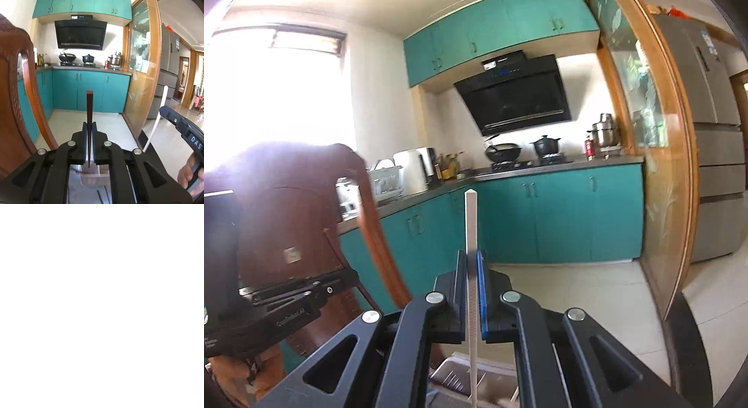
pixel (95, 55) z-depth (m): 1.76
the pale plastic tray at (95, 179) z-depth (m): 0.24
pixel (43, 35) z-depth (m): 1.39
